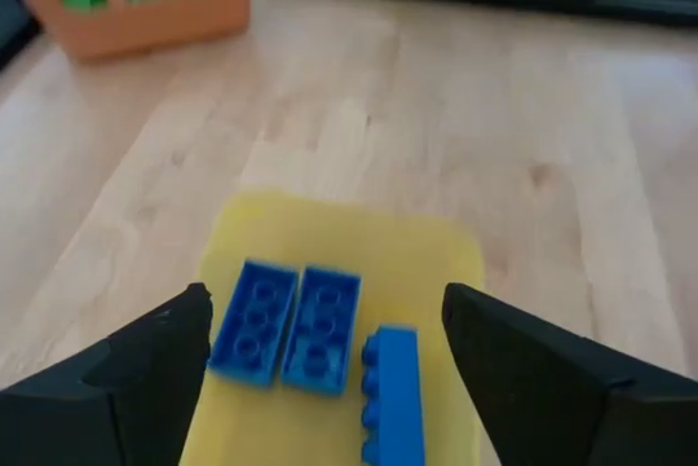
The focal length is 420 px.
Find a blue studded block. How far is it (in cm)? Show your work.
Pixel: (247, 347)
Edge pixels: (238, 380), (268, 265)
Span in the image = sqrt((268 - 238)**2 + (380 - 265)**2) = 119 px
Physical span ~ 6.3 cm
Depth = focal length * physical span / span in the image = 420 * 6.3 / 119 = 22.2 cm
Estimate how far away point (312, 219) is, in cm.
28.3
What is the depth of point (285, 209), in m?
0.288
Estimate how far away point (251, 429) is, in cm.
21.1
